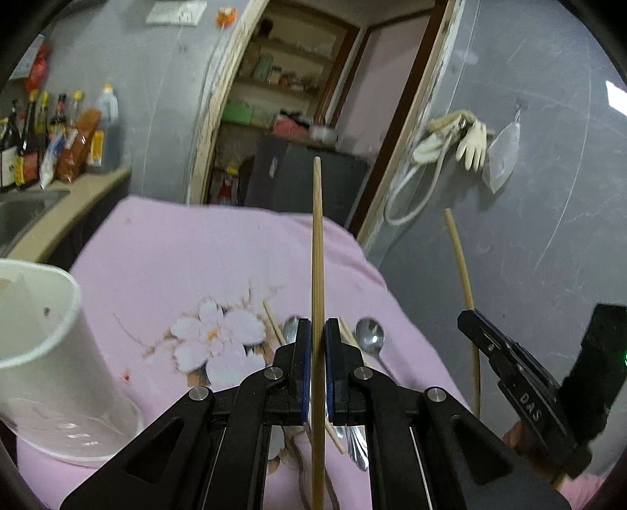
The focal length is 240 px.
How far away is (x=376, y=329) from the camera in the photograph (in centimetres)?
27.9

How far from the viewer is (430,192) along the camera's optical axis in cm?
81.0

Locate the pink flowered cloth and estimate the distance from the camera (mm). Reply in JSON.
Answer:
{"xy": [188, 258], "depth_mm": 294}

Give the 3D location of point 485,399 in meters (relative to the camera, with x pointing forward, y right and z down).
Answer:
(0.559, 0.573, 0.452)

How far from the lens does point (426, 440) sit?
0.174 feet

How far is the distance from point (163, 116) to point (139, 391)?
0.698m

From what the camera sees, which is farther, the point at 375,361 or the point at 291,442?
the point at 375,361

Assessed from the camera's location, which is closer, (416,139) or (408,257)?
(416,139)

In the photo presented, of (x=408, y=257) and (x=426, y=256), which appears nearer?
(x=426, y=256)

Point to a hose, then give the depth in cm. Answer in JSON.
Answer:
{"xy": [450, 137], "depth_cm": 66.5}

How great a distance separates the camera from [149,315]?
201mm

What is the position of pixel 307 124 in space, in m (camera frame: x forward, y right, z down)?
(1.651, -0.060, -1.094)

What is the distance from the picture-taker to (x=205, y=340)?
0.677 ft

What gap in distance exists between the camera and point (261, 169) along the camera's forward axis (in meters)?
1.290

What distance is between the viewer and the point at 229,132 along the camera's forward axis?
65.31 inches

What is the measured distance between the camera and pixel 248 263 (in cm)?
33.3

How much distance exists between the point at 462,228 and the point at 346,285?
2.056ft

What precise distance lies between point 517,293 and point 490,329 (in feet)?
2.051

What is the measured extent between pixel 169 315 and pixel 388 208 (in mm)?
802

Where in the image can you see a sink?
[19,212]

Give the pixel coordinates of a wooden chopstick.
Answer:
(317, 251)

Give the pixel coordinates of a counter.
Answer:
(90, 188)

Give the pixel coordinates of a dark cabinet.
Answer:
[309, 177]
